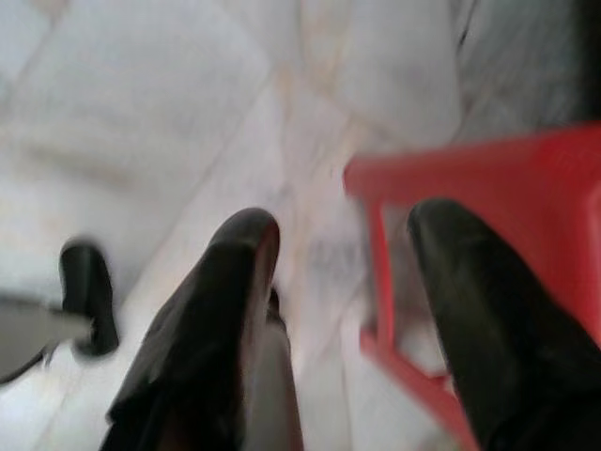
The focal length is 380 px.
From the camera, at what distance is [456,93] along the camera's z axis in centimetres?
63.3

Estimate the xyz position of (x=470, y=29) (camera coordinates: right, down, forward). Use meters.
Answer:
(0.280, -0.316, 0.635)

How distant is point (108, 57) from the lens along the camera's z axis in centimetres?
59.3

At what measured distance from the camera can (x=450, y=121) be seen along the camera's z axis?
24.93 inches

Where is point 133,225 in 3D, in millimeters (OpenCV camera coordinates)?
(-271, 13, 600)

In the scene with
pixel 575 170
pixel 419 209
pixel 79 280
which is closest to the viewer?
pixel 419 209

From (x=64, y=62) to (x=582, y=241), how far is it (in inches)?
27.66

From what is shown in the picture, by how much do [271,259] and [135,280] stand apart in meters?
0.584

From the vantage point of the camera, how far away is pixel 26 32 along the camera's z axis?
0.586m

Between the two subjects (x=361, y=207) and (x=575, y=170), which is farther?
(x=361, y=207)

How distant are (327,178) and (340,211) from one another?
6.0 cm

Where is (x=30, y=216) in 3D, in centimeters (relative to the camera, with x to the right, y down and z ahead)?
(-43.3, -0.1, 59.2)

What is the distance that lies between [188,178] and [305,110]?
0.219 metres

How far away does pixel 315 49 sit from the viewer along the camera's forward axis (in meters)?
0.617

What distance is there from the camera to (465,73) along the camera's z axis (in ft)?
2.081

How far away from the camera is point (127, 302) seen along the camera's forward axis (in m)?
0.602

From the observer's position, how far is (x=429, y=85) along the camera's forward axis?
63.1 cm

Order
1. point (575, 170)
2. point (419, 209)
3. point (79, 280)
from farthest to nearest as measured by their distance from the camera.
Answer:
1. point (79, 280)
2. point (575, 170)
3. point (419, 209)

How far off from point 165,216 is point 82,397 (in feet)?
1.065

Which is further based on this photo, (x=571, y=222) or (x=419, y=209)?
(x=571, y=222)

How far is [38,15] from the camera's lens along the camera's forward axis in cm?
58.6

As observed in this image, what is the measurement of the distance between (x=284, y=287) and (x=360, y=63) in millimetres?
389

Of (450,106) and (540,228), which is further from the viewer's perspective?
(450,106)
